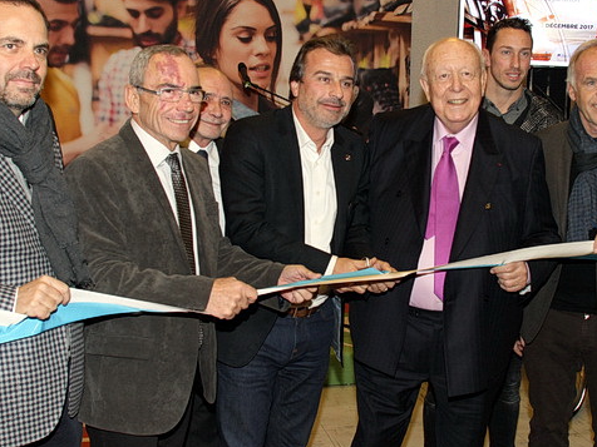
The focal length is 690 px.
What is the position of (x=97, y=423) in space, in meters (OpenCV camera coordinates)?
(-0.61, 0.61, 2.16)

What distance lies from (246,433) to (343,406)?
7.91ft

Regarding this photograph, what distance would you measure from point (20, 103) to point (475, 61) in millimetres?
1489

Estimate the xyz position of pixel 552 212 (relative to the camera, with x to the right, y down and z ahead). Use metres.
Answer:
(1.02, -0.04, 2.70)

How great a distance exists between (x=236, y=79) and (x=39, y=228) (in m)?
3.51

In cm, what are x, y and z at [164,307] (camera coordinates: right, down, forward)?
(-40, 25, 211)

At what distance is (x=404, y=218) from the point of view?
249cm

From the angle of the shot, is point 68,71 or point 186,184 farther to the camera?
point 68,71

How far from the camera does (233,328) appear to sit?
97.5 inches

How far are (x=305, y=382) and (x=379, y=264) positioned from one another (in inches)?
21.7

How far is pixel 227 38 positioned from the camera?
16.8 ft

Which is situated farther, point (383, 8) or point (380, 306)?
point (383, 8)

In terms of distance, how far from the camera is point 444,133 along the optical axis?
254 cm

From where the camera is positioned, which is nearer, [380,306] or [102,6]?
[380,306]

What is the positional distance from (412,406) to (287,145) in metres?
1.09

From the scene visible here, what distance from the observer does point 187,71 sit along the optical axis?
2.25m

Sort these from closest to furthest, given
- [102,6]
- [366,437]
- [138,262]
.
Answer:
[138,262], [366,437], [102,6]

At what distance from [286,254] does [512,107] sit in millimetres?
1611

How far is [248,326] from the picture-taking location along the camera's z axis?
2.46 metres

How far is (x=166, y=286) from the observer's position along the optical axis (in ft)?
6.84

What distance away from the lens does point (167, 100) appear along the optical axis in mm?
2217

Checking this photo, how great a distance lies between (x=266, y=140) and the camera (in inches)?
97.5

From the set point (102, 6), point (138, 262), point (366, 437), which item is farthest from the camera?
point (102, 6)
